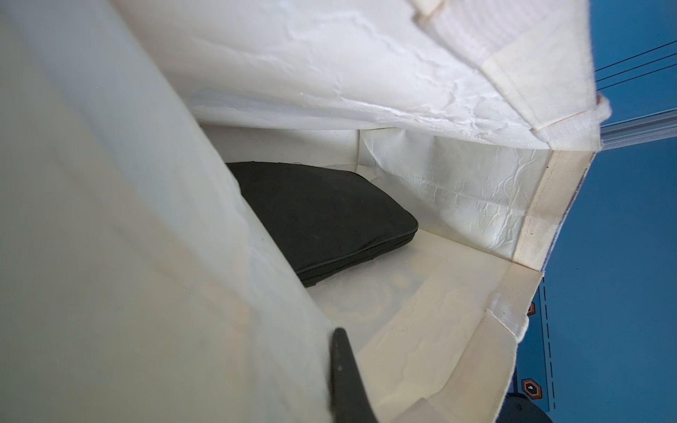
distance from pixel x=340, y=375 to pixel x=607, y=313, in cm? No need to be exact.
around 84 centimetres
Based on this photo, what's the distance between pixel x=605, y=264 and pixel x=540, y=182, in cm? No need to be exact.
around 59 centimetres
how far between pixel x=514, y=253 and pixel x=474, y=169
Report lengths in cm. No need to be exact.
around 10 centimetres
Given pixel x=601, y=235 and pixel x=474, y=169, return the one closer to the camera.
pixel x=474, y=169
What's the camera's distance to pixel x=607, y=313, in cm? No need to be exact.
around 56 centimetres
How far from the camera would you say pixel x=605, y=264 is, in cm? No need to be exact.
around 58 centimetres
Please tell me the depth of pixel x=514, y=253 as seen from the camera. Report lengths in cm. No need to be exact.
around 26 centimetres
